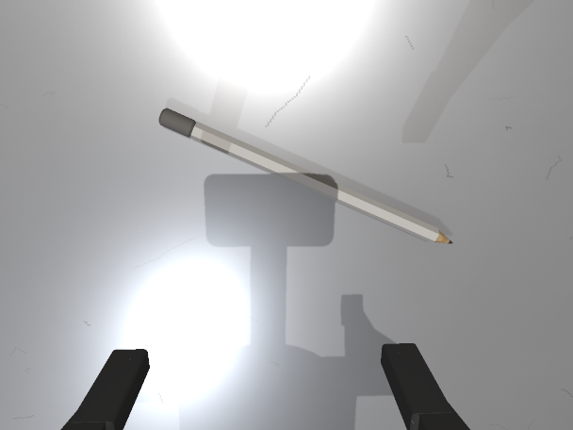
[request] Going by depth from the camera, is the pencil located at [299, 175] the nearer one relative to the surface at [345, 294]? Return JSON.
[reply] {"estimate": true}
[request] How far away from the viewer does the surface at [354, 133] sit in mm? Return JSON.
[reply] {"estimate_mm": 158}
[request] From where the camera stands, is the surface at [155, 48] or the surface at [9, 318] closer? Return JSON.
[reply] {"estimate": "surface at [155, 48]"}
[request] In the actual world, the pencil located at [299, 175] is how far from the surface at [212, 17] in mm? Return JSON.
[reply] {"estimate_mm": 67}
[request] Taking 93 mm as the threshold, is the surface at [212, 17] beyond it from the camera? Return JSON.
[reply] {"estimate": true}
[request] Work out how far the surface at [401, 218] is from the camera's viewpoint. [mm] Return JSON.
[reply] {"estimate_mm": 163}
